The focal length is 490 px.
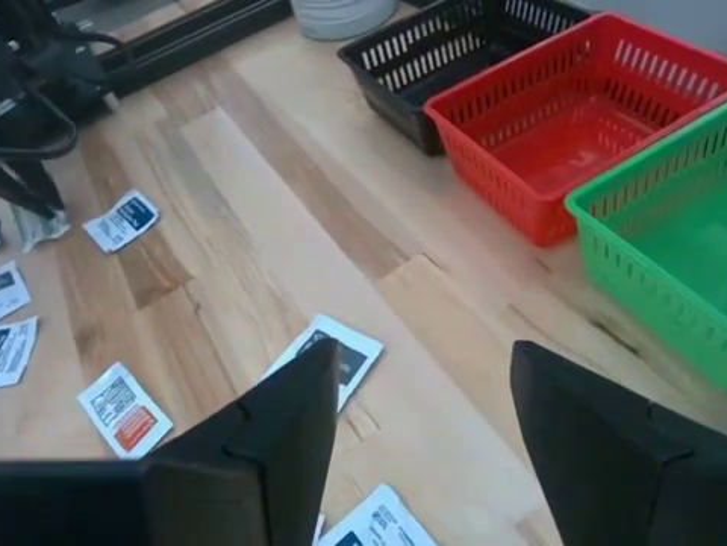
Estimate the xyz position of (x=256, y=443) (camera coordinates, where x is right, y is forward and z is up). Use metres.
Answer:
(-0.013, 0.063, -0.022)

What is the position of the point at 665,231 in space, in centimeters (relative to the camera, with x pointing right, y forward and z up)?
(17.3, 27.5, 2.4)

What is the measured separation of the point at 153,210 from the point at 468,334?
26.6cm

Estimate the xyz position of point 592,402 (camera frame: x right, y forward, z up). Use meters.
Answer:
(0.035, 0.073, -0.020)

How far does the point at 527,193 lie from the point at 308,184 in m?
0.178

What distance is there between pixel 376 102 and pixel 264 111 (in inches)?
4.88

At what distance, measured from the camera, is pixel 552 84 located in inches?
13.22

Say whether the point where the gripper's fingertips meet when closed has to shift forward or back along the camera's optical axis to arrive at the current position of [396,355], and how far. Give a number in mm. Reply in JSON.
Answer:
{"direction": "forward", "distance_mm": 159}

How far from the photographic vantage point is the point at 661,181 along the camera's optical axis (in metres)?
0.257

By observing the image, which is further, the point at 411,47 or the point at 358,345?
the point at 411,47

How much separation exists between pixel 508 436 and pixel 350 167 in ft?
0.735

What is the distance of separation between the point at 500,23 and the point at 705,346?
315 millimetres

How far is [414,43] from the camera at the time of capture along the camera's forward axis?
393 millimetres

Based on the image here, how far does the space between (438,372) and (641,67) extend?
242 mm

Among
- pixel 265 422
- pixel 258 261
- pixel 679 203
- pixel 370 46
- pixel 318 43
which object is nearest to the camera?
pixel 265 422

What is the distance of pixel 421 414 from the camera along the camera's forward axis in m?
0.245

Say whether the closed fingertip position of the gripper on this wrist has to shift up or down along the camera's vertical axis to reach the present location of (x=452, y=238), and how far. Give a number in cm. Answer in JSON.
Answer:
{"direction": "up", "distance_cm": 4.0}

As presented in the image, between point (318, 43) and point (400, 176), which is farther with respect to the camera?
point (318, 43)

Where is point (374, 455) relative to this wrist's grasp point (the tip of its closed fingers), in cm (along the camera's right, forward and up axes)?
(-0.9, 12.8, -6.9)

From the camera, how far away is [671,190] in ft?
0.870

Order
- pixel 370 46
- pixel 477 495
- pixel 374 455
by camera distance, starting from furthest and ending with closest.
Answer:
pixel 370 46, pixel 374 455, pixel 477 495

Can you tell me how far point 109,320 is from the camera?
0.328 metres

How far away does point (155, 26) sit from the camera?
1.966ft

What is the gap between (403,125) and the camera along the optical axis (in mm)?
353

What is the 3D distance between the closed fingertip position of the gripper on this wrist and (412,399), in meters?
0.149

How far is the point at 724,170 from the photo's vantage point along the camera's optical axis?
0.278 m

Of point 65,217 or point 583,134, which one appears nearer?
point 583,134
